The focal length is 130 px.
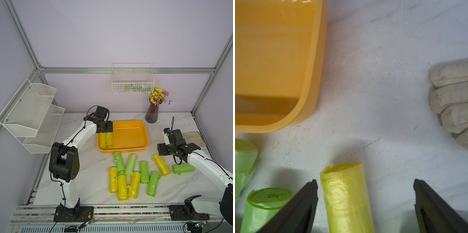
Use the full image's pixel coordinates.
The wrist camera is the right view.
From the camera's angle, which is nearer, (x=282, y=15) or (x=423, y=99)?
(x=423, y=99)

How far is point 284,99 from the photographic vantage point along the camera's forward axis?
0.235m

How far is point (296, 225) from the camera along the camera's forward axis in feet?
0.263

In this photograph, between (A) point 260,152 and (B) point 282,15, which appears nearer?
(A) point 260,152

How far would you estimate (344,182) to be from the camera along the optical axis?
0.159 meters

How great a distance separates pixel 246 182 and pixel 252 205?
49 millimetres

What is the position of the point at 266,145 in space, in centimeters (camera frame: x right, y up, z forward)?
(-13.7, -4.3, 22.9)

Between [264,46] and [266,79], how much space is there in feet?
0.196

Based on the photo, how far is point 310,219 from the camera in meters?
0.095

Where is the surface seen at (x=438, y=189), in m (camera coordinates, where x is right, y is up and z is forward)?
(0.139, -0.108, 0.196)

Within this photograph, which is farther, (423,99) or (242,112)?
(242,112)

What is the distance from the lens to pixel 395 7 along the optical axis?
0.802 feet

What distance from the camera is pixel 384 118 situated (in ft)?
0.712

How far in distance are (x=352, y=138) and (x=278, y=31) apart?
22.9 cm

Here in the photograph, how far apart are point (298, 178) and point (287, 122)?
0.343 ft

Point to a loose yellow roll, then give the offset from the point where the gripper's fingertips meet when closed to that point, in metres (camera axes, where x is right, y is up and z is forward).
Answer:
[347,198], offset (-0.014, -0.041, 0.062)

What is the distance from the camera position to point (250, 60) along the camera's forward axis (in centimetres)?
25.0

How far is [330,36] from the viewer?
0.246 metres
